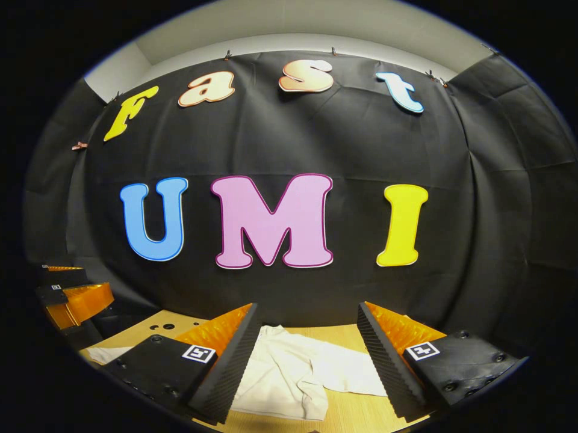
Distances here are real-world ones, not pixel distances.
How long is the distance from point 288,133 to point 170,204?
1.519 ft

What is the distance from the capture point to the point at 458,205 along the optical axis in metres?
0.530

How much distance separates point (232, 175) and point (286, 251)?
311 mm

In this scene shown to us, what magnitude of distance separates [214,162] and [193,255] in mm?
353

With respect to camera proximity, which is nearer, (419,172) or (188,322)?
(419,172)

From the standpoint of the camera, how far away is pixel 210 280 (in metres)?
0.594

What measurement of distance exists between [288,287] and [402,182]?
53.9 cm

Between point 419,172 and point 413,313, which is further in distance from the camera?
point 413,313

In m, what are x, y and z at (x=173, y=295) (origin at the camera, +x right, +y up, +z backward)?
(-0.482, -0.358, -0.629)

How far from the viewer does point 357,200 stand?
1.791ft

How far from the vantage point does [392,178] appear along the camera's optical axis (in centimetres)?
54.0

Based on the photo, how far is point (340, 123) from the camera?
0.545 m

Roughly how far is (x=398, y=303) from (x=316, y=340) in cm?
36.4

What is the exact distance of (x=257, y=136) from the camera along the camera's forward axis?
569mm

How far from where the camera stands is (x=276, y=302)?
1.994ft

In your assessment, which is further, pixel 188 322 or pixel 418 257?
pixel 188 322

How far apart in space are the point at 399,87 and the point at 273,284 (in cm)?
101.2

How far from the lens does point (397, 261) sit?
558 millimetres

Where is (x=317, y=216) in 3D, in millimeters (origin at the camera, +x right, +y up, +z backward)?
(82, 1, -548)

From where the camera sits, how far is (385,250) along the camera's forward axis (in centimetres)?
55.5

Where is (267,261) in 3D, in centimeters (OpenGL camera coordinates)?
(-6.6, -15.4, -56.3)
